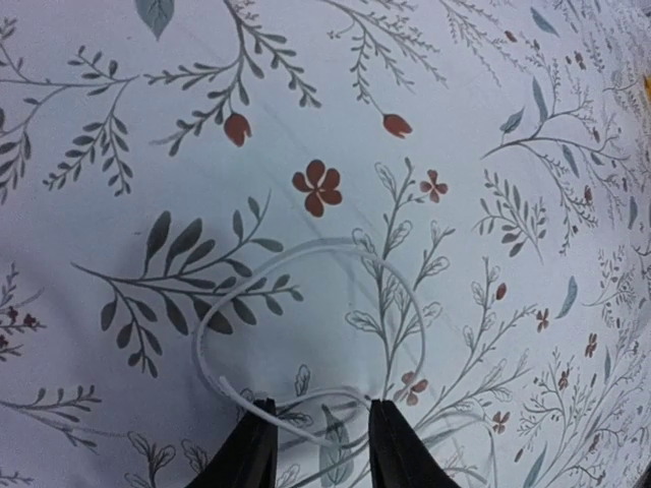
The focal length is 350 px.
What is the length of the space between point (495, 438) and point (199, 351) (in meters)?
0.140

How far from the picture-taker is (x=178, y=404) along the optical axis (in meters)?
0.090

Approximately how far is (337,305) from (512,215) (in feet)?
0.300

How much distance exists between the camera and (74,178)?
82mm

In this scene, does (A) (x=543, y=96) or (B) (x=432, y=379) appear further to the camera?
(A) (x=543, y=96)

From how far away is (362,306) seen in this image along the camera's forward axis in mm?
111

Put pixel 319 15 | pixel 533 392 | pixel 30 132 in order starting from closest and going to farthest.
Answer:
pixel 30 132
pixel 319 15
pixel 533 392

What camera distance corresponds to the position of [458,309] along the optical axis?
12.5 cm

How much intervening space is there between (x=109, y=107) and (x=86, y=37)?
1.18 inches

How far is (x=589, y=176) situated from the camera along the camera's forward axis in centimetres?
17.0

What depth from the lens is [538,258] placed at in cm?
14.5

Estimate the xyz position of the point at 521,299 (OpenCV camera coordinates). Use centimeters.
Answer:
(9.1, 2.7, 13.9)

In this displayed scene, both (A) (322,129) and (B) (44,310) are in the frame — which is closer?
(B) (44,310)

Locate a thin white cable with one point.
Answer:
[304,249]

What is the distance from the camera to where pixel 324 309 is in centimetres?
10.7

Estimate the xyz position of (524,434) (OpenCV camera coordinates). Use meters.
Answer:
(0.106, 0.102, 0.141)

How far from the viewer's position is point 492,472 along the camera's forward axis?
5.22 inches

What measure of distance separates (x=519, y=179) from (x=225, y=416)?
15.4 cm
